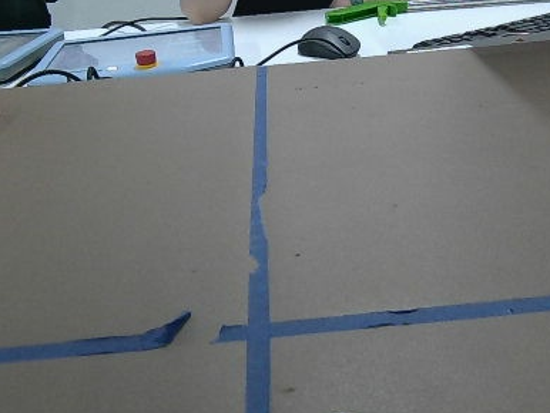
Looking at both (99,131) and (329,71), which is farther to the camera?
(329,71)

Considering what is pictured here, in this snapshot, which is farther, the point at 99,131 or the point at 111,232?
the point at 99,131

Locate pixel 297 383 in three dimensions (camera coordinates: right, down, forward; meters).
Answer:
(0.009, 0.071, 0.272)

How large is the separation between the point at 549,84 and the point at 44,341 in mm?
440

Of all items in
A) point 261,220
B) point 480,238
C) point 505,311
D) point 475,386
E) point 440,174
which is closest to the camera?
point 475,386

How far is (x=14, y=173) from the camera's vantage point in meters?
0.477

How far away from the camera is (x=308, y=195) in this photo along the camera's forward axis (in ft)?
1.345

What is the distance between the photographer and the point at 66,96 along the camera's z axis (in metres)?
0.620

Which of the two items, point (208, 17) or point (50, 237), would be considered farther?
point (208, 17)

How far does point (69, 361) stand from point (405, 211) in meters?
0.198

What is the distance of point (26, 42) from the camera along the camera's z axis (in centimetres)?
111.6

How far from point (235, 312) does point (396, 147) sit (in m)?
0.201

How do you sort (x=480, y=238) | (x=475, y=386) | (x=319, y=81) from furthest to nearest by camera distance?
(x=319, y=81) → (x=480, y=238) → (x=475, y=386)

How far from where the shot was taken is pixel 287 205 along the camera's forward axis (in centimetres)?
40.1

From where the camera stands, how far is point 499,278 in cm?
32.1

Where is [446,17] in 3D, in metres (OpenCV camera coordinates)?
(0.310, -0.341, 1.159)

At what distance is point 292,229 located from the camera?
0.376 meters

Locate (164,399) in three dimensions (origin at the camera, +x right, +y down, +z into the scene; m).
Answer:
(-0.044, 0.077, 0.272)

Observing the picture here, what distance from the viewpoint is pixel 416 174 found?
42.2 cm

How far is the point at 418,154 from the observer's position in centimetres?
44.7

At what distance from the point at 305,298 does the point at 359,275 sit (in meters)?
0.032

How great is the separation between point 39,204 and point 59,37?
82.2 centimetres

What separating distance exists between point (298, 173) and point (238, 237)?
3.27 inches
